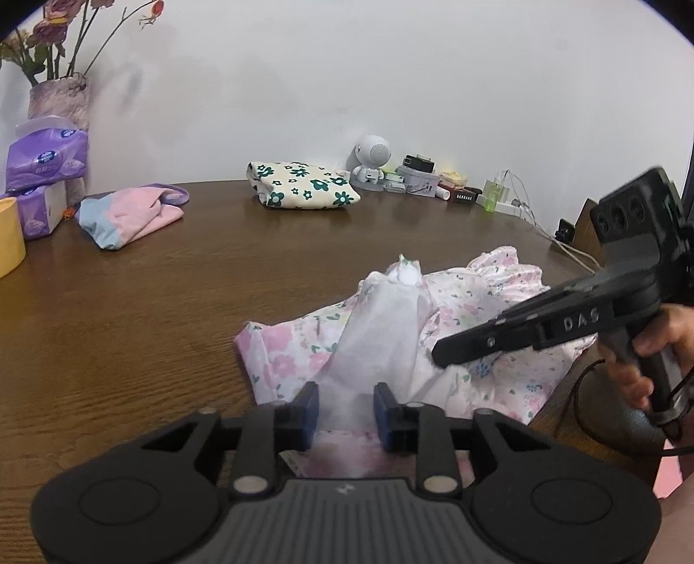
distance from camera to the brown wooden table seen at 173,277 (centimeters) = 27.2
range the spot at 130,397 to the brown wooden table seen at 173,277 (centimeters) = 14.5
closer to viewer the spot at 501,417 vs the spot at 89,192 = spot at 501,417
